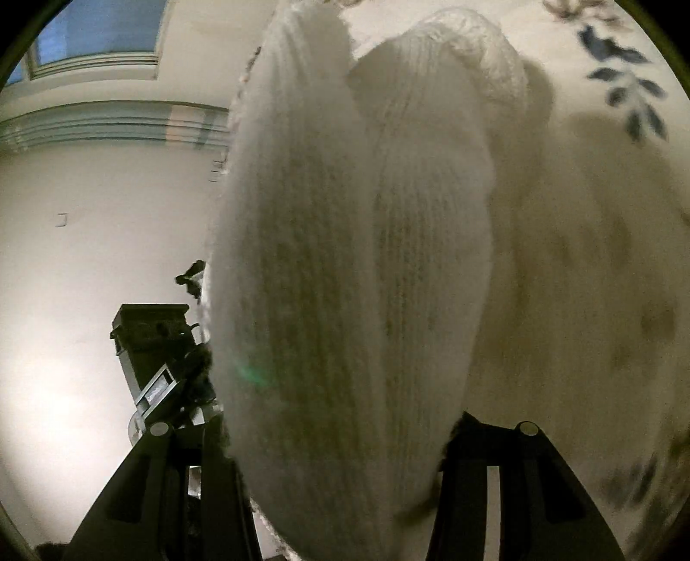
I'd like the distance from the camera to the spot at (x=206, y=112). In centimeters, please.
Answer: I'd estimate 131 cm.
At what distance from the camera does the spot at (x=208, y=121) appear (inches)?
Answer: About 52 in from the camera.
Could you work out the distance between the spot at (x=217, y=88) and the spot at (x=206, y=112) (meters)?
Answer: It comes to 0.29 m.
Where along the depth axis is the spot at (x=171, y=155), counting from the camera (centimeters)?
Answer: Depth: 145 cm.
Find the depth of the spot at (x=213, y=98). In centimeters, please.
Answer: It's 117 cm away.
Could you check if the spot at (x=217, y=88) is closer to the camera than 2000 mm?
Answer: yes
